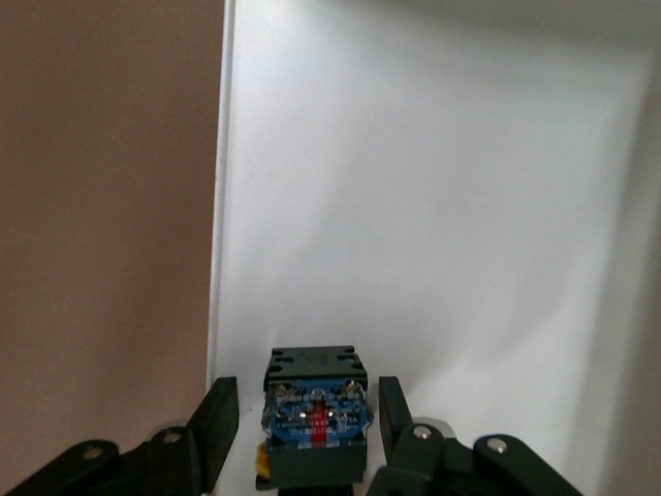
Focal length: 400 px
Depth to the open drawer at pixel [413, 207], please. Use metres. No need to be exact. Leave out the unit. 0.15
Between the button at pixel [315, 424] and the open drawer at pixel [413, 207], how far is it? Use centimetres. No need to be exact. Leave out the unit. 8
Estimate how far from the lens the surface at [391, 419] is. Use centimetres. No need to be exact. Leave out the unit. 13
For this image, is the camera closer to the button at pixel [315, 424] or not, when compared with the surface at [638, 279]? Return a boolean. True
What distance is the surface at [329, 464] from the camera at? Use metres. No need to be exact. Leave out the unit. 0.13
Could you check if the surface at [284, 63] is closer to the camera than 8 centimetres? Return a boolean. False
